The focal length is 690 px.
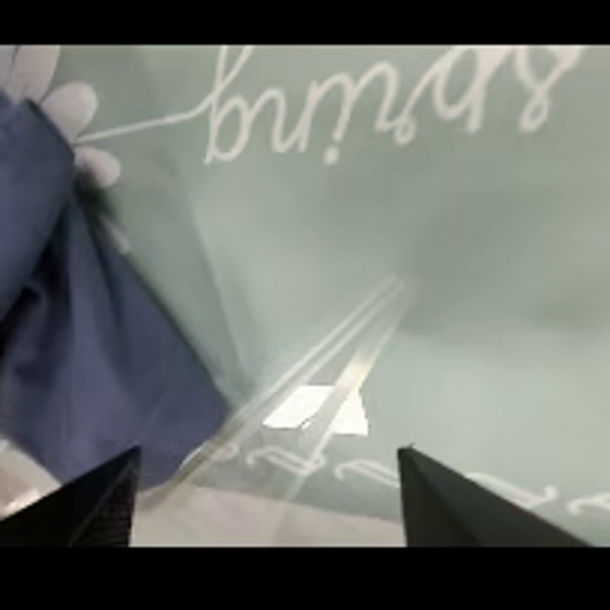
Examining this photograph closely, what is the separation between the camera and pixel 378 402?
208 millimetres

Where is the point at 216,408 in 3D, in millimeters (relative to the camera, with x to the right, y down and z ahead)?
(-31, 36, 239)

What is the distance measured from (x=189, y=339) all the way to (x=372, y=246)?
0.084 metres

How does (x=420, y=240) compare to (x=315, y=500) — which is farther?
(x=315, y=500)

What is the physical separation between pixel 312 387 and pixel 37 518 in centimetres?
10.1

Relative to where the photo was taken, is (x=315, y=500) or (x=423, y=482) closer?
(x=423, y=482)

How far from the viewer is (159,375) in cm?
23.2

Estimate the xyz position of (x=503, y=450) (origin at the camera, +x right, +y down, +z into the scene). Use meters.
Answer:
(0.055, 0.041, 0.194)

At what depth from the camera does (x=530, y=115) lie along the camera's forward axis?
0.150 metres

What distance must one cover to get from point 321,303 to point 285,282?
13 mm

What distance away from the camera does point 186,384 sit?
23.4 centimetres

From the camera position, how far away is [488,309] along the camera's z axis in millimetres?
175

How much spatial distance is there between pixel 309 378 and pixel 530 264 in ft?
0.265

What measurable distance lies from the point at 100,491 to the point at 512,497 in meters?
0.115

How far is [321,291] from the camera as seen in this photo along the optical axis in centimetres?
19.9

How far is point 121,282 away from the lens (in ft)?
0.752

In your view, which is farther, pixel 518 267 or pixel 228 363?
pixel 228 363

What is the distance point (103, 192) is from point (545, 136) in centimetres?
13.9

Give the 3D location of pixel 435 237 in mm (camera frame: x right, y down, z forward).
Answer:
(32, -17, 173)

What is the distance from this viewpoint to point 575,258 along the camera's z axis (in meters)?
0.159

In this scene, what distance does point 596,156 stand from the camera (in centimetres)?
14.8
